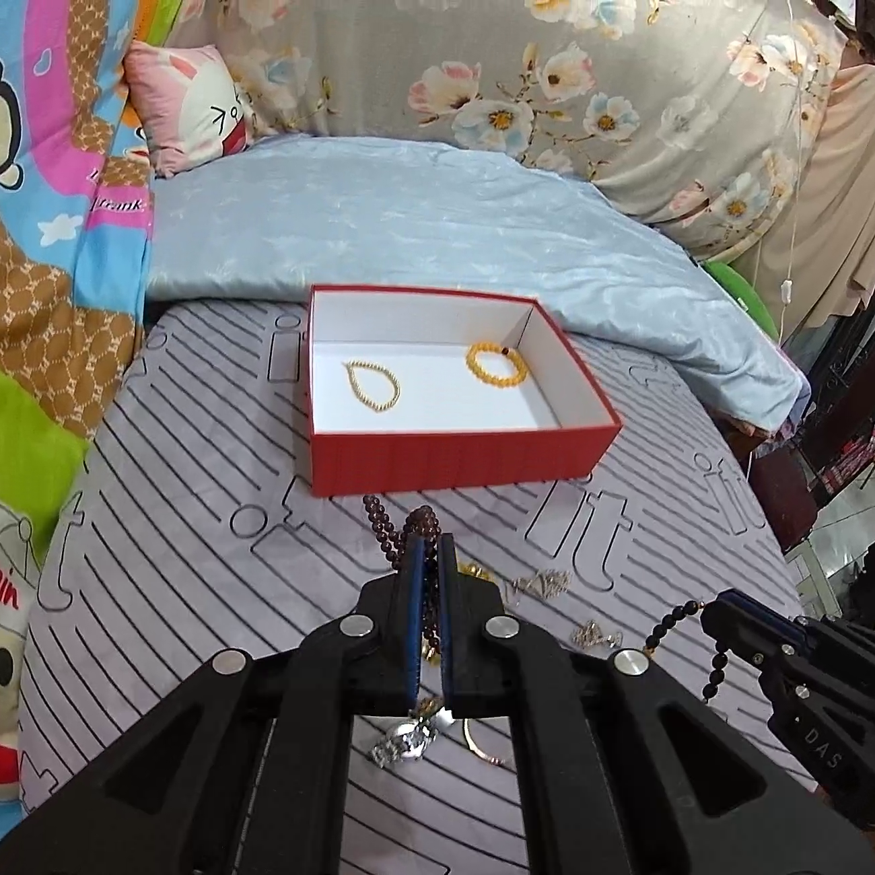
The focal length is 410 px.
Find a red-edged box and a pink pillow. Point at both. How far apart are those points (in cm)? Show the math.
Red-edged box: pixel (565, 435), depth ≈ 28.4 cm
Pink pillow: pixel (188, 138), depth ≈ 58.3 cm
Difference across the image ≈ 86.5 cm
Depth difference = 58.3 − 28.4 = 29.9 cm
Distance = √(difference across the image² + depth difference²) = √(86.5² + 29.9²) = 91.5 cm
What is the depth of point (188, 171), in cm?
63.1
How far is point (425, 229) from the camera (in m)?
0.554
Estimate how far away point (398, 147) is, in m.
0.888
